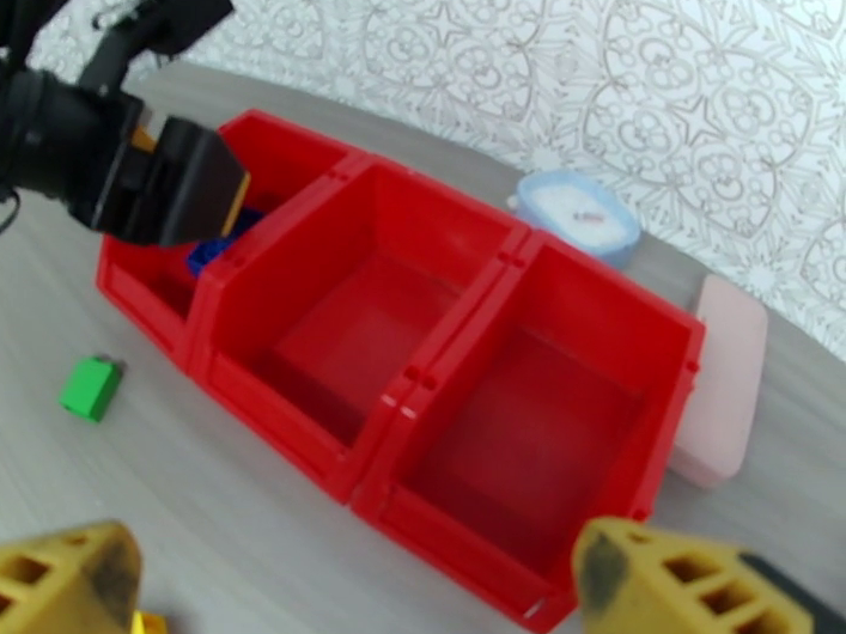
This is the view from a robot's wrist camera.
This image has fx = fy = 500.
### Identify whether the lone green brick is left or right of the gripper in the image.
left

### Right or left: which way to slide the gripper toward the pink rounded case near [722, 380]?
right

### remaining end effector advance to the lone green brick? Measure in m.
0.179 meters

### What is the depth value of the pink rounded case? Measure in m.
0.261 meters

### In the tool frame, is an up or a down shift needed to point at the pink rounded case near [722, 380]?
down

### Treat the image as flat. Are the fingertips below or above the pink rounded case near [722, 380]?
below

